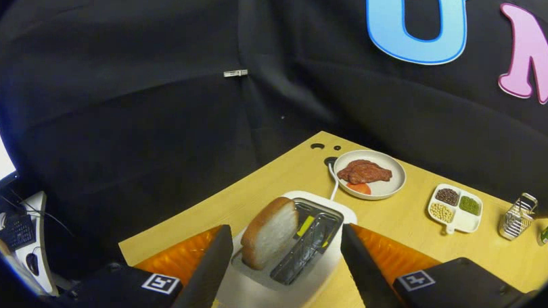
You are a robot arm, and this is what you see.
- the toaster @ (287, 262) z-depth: 22 cm
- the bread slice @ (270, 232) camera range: 21 cm
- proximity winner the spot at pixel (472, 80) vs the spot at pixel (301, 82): the spot at pixel (472, 80)
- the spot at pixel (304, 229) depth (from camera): 26 cm
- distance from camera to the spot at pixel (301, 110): 89 cm
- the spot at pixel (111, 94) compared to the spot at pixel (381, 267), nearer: the spot at pixel (381, 267)
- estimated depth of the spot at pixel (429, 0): 34 cm
